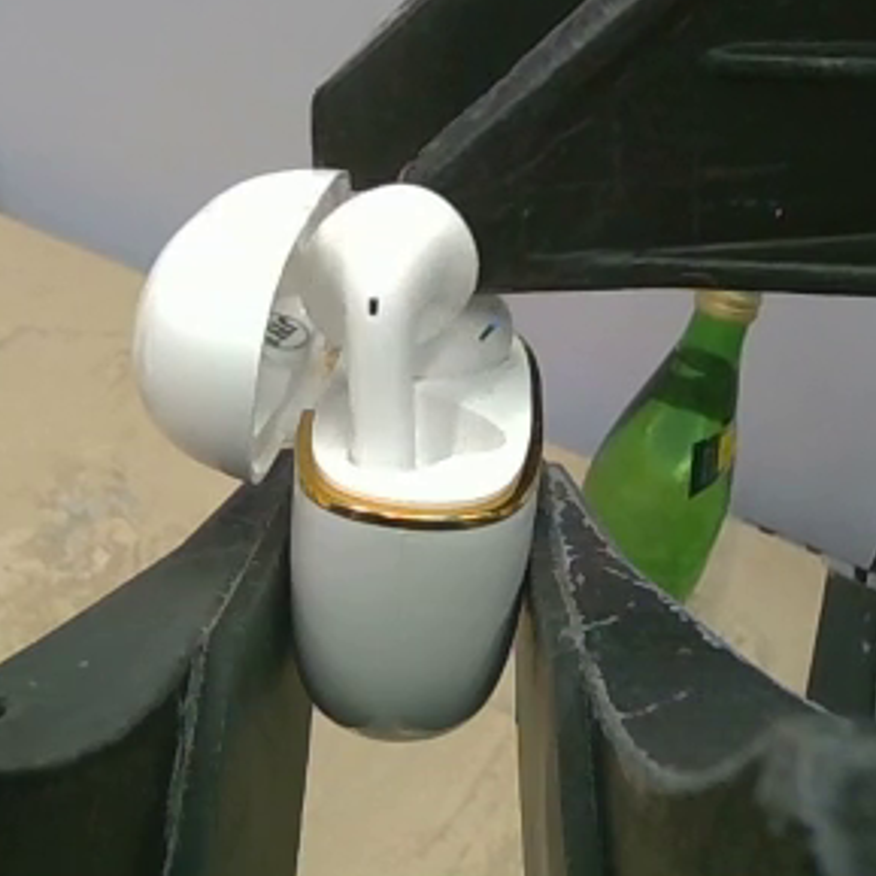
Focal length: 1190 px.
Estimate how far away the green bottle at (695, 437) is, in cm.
52.3
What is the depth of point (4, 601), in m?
0.496
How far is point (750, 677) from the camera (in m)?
0.083
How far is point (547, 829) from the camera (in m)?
0.086
